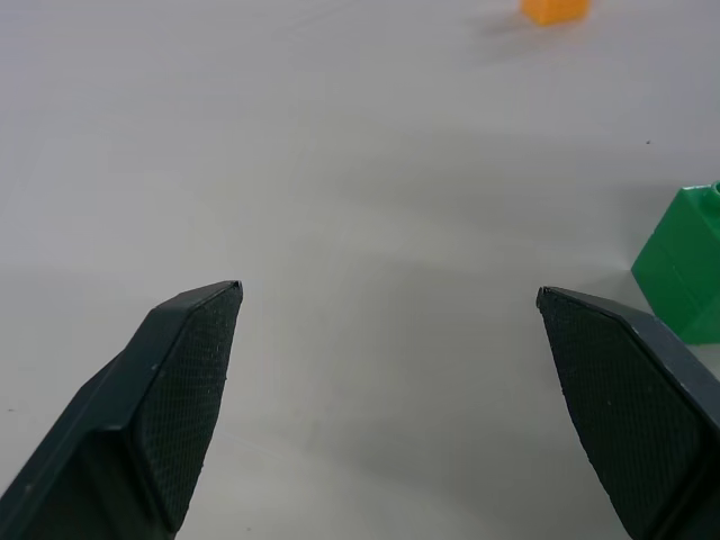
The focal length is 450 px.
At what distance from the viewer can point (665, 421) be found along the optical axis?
62 mm

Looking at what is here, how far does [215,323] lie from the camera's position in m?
0.085

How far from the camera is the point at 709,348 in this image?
145mm

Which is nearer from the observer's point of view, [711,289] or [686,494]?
[686,494]

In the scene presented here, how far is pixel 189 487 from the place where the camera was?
0.072m

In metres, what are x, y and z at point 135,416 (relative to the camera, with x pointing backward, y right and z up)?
(-0.057, -0.029, -0.019)

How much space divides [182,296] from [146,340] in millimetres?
22

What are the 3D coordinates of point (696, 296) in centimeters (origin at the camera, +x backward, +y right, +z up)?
(-13.4, 10.3, -0.8)

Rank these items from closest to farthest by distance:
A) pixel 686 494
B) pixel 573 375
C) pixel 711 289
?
1. pixel 686 494
2. pixel 573 375
3. pixel 711 289

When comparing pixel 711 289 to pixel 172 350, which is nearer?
pixel 172 350

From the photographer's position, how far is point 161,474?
63mm

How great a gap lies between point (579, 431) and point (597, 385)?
1.2cm

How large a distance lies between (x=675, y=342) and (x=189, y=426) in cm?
7.8

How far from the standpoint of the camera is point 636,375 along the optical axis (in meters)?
0.068

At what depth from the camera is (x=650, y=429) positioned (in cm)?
6.4

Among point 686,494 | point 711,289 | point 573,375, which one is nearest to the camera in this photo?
point 686,494

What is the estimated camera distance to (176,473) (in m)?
0.067

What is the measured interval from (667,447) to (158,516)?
0.074 meters

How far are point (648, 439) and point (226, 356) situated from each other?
0.252 ft

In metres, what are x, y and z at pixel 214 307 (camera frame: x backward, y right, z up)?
(-0.085, -0.028, -0.007)

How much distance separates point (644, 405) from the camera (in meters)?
0.066

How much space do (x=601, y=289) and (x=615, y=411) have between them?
102 millimetres

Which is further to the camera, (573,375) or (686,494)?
(573,375)
